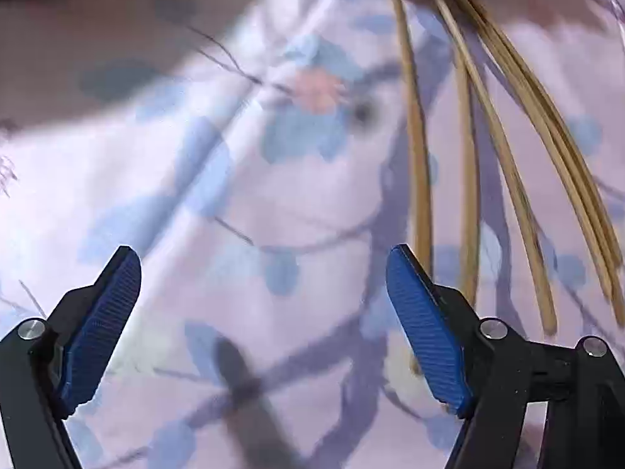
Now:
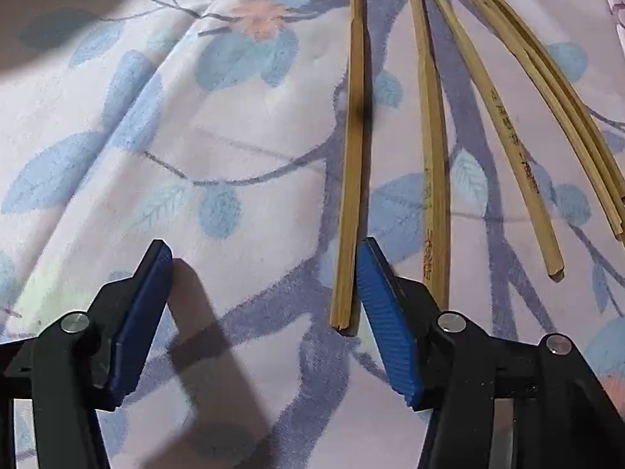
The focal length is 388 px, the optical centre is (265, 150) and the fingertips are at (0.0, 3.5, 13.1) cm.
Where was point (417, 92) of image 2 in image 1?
[456, 167]
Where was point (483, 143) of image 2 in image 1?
[501, 219]
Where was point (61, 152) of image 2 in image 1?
[133, 209]
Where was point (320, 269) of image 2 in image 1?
[362, 323]
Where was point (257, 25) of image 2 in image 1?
[315, 98]
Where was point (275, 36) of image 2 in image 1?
[331, 110]
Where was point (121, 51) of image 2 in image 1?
[187, 114]
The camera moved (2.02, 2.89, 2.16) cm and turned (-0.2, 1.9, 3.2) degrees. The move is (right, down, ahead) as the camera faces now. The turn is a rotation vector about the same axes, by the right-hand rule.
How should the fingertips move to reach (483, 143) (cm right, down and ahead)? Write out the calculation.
Match in image 1: (501, 219)
Lens distortion: too large to triangulate
Depth: about 14.3 cm
Right of the camera: about 9.0 cm
Down from the camera: about -0.3 cm
From the fingertips = (right, down, depth) - fingertips = (9.0, -0.3, 14.3) - (0.0, 3.5, 13.1) = (9.0, -3.8, 1.2) cm
Between the fingers? no
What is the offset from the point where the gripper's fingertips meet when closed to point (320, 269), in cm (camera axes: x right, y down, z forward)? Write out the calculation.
Match in image 1: (362, 323)
Lens distortion: too large to triangulate
Depth: about 12.3 cm
Right of the camera = (x - centre x) * depth / focal length = (320 - 265) * 12.3 / 388 = 1.7 cm
Down from the camera = (y - centre y) * depth / focal length = (269 - 150) * 12.3 / 388 = 3.8 cm
From the fingertips = (right, down, depth) - fingertips = (1.7, 3.8, 12.3) - (0.0, 3.5, 13.1) = (1.7, 0.3, -0.8) cm
Between the fingers? yes
